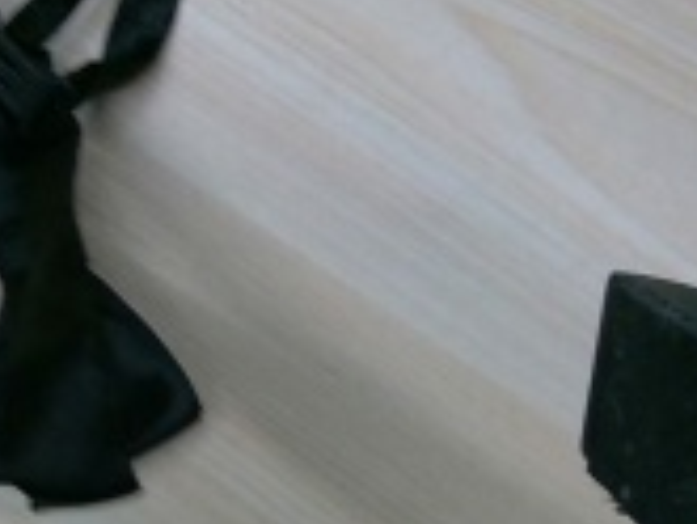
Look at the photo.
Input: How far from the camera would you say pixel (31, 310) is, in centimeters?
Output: 17.8 centimeters
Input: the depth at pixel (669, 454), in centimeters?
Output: 9.3 centimeters
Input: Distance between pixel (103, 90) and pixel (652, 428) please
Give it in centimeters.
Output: 15.3 centimeters
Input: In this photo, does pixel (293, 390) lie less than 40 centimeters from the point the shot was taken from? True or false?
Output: true
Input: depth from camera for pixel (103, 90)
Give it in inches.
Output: 8.2 inches
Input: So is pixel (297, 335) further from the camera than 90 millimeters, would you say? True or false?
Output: true
